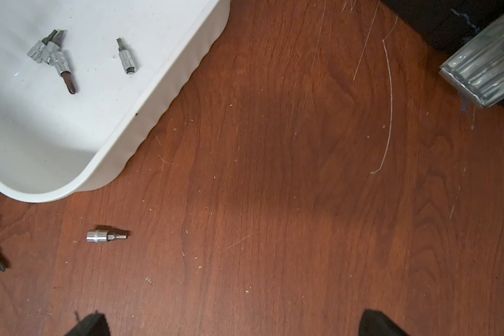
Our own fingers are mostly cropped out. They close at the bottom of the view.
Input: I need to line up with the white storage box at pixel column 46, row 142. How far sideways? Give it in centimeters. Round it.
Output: Left 18 cm.
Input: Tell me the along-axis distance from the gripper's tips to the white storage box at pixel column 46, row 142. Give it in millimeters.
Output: About 168 mm.
